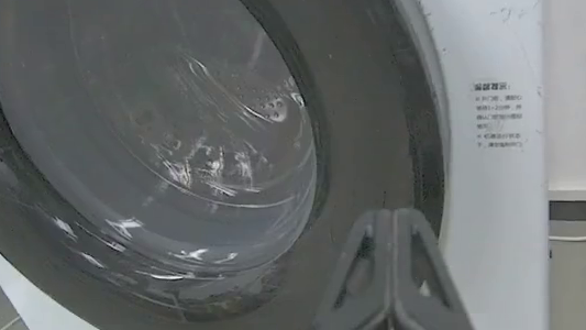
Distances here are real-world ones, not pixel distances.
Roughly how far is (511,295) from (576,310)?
18.09 inches

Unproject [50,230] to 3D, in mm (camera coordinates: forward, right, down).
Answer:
(549, -227, 63)

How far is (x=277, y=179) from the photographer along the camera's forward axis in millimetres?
474

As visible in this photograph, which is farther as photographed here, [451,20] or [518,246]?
[518,246]

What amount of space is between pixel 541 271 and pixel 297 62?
0.234 metres

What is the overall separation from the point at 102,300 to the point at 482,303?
1.180 ft

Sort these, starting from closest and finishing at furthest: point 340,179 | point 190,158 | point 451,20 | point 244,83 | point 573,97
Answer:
point 451,20
point 340,179
point 244,83
point 190,158
point 573,97

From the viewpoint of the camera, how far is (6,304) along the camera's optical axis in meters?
1.197

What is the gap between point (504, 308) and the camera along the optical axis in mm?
408

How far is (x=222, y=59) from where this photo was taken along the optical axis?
1.442ft

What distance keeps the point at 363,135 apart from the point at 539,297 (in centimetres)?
19.6

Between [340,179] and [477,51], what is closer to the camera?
[477,51]

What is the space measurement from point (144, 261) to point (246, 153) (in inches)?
6.27

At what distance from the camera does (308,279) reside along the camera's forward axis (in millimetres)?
425

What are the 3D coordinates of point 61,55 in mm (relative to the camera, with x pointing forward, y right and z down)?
(502, -195, -93)

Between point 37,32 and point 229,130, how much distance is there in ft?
0.575

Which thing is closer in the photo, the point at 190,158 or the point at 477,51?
the point at 477,51

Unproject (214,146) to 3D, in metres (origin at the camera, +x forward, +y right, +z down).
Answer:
(0.494, -0.066, -0.016)

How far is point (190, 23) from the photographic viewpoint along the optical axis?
0.434 meters

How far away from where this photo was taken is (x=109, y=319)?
55.5cm

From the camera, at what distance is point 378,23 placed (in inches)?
11.61

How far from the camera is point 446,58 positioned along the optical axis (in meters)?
0.330

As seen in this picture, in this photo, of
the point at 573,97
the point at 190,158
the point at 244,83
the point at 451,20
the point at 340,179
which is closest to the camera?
the point at 451,20
